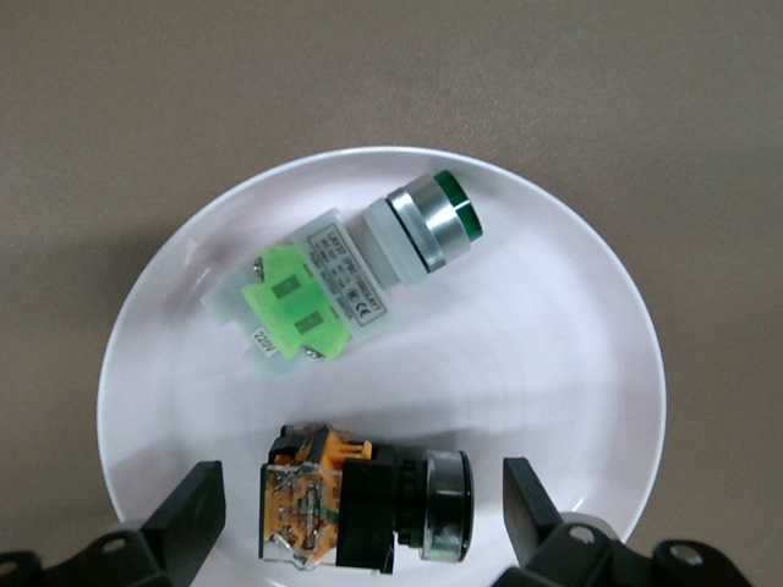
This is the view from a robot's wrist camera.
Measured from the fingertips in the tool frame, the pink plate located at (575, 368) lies 8 centimeters right, 3 centimeters up and 1 centimeter forward.
